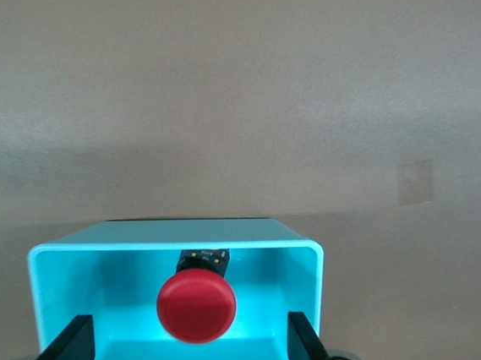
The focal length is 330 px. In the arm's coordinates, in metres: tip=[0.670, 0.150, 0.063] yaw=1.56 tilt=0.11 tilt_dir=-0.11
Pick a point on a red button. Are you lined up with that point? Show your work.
Red button: at (197, 307)
Spot straight below the gripper: (192, 321)
Offset right in the image ≈ 0.003 m
Offset up in the image ≈ 0.016 m
Image right, in the arm's axes = (cos(yaw), sin(yaw)) = (cos(1.56), sin(1.56)) = (0.011, 1.000)
Image up, in the arm's axes = (-sin(yaw), cos(yaw)) = (-1.000, 0.011)
Move = offset right * image right + offset up * image up = 0.003 * (0.011, 1.000) + 0.016 * (-1.000, 0.011) = (-0.016, 0.003) m
Target = tip + move = (0.670, 0.150) + (-0.016, 0.003) = (0.654, 0.153) m
Length of the move = sqrt((-0.016)^2 + 0.003^2) = 0.016 m
Lined up (within 0.02 m)? 0.016 < 0.02, so yes
